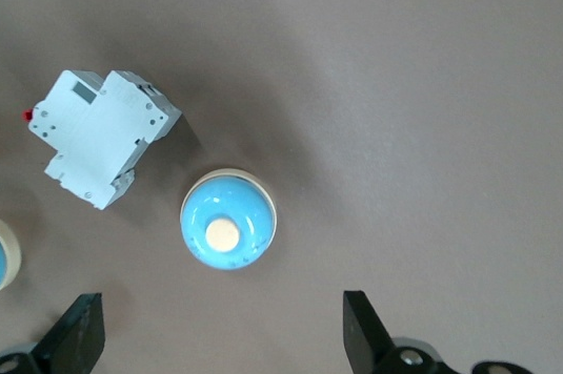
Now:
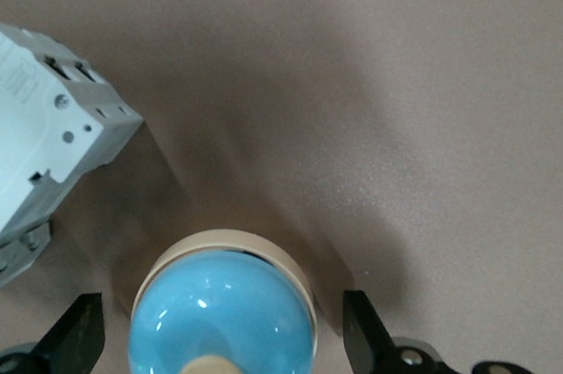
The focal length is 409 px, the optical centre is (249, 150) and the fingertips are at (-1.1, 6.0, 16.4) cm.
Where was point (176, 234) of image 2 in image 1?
[201, 172]
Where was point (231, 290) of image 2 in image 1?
[231, 194]
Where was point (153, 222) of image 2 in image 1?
[188, 167]
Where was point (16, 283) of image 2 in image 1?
[119, 203]
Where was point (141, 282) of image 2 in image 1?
[185, 195]
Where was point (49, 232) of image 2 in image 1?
[134, 174]
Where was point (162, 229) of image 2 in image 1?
[194, 170]
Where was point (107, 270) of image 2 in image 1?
[165, 193]
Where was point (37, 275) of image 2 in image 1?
[128, 199]
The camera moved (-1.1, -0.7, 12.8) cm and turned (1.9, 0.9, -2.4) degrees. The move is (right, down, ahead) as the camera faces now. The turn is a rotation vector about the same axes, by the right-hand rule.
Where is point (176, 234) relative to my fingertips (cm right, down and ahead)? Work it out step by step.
Match in image 1: (201, 172)
Lens distortion: small
Corrected for the turn = (201, 172) rotated by (-1.9, -0.9, 2.4) degrees = (193, 184)
Shift in y = 184 - 234 = -50 px
Pixels from centre = 184 - 150 = 34 px
Depth = (focal length · move down - pixels from centre · move ahead) / shift = (409 · (-0.7) - 34 · 12.8) / (-50) = (-286.3 - 435.2) / (-50) = -721.5 / (-50) = 14.4 cm
Right of the camera = (x - centre x) · depth / focal length = (176 - 249) · 14.4 / 409 = -2.6 cm
Down from the camera = (y - centre y) · depth / focal length = (234 - 150) · 14.4 / 409 = 3.0 cm
Offset = (right, down, depth) - fingertips = (-2.6, 3.0, 14.4) - (-1.1, 6.0, 16.4) = (-1.5, -3.0, -2.0) cm
Between the fingers? no
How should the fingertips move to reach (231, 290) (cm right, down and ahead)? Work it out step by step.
Match in image 1: (231, 194)
Lens distortion: small
Corrected for the turn = (231, 194) rotated by (-1.9, -0.9, 2.4) degrees = (222, 207)
Shift in y = 207 - 290 = -83 px
Pixels from centre = 207 - 150 = 57 px
Depth = (focal length · move down - pixels from centre · move ahead) / shift = (409 · (-0.7) - 57 · 12.8) / (-83) = (-286.3 - 729.6) / (-83) = -1015.9 / (-83) = 12.2 cm
Right of the camera = (x - centre x) · depth / focal length = (231 - 249) · 12.2 / 409 = -0.5 cm
Down from the camera = (y - centre y) · depth / focal length = (290 - 150) · 12.2 / 409 = 4.2 cm
Offset = (right, down, depth) - fingertips = (-0.5, 4.2, 12.2) - (-1.1, 6.0, 16.4) = (0.6, -1.8, -4.2) cm
Between the fingers? no
